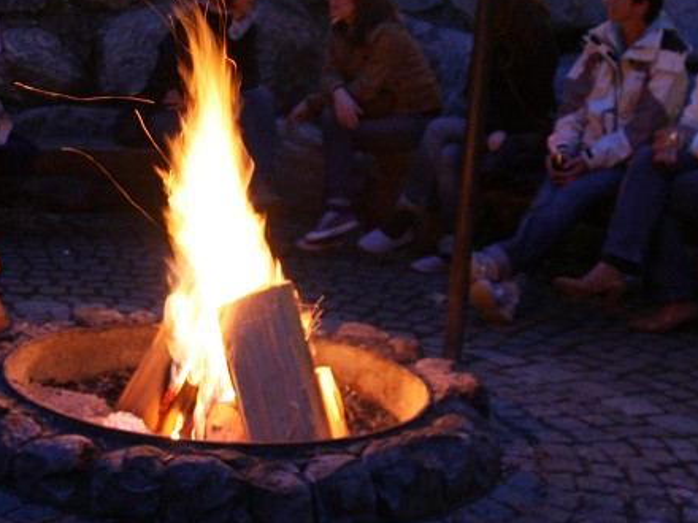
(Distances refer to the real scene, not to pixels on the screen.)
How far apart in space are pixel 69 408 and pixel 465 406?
1.33 meters

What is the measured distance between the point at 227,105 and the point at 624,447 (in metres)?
2.89

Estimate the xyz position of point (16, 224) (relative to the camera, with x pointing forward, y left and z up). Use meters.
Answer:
(7.72, 1.80, 0.20)

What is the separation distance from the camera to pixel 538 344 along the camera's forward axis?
6.41 metres

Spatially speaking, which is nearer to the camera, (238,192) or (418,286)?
(238,192)

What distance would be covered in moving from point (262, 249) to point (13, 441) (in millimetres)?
1411

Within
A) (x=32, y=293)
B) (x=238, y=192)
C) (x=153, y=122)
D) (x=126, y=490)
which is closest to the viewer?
(x=126, y=490)

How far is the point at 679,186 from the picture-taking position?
676 cm

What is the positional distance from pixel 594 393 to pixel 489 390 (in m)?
0.43

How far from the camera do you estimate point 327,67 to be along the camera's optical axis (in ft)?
25.4

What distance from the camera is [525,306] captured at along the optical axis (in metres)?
7.06

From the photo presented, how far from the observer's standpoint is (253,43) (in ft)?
25.2

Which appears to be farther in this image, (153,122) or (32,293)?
(153,122)

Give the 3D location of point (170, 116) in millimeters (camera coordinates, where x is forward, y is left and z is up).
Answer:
(7621, 959, 780)

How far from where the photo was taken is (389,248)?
768cm

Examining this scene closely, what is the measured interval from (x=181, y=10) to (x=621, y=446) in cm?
395

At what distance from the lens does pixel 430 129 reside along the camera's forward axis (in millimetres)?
7432

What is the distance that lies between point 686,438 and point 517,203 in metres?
2.43

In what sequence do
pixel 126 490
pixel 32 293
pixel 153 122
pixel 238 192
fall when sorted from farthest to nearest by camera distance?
pixel 153 122 → pixel 32 293 → pixel 238 192 → pixel 126 490

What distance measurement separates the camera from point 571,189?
6882 mm

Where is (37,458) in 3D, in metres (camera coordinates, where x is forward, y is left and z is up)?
(4.19, 0.91, -0.57)

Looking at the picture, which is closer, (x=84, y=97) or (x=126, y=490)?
(x=126, y=490)

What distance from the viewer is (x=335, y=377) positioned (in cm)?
540
